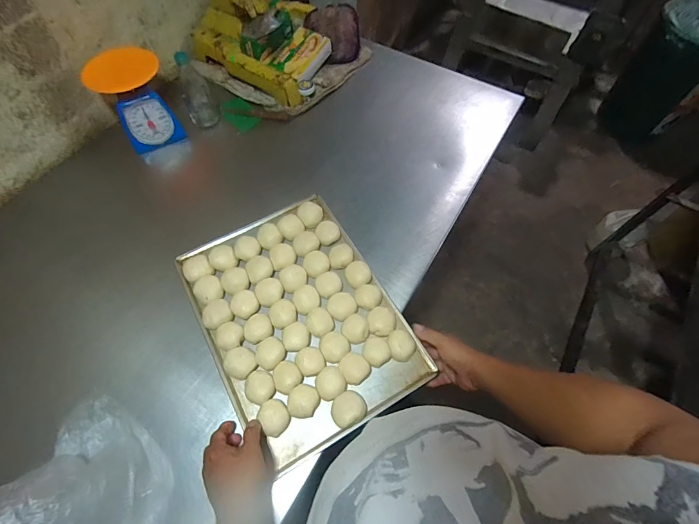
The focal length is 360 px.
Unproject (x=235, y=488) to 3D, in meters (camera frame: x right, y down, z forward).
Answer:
(-0.144, 0.287, 0.454)

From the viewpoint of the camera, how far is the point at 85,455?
21.87 inches

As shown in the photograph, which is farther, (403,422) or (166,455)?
(166,455)

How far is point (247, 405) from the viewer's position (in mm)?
600

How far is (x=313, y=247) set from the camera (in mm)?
731

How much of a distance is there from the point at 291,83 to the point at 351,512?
0.895 m

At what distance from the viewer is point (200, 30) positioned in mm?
987

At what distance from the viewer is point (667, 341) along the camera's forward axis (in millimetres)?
1440

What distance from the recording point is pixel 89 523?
46.6 cm

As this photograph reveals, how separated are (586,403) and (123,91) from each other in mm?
1010

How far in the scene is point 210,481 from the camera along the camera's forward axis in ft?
1.591

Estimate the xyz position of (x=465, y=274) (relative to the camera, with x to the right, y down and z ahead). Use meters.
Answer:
(0.504, 0.054, 1.556)

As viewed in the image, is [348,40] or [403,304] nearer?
[403,304]

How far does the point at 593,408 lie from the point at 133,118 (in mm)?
992

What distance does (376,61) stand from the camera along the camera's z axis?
3.517 feet

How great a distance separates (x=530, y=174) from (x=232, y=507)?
1958 mm

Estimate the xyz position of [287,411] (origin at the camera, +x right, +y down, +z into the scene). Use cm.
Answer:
(-10.1, 24.5, 58.5)

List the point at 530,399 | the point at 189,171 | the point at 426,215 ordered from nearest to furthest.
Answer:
the point at 530,399, the point at 426,215, the point at 189,171

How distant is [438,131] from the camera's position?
0.939 metres

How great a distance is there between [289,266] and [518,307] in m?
1.213

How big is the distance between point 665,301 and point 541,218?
60.9cm

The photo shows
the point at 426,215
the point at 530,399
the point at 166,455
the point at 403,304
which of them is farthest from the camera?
the point at 426,215

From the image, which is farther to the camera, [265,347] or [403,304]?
[403,304]
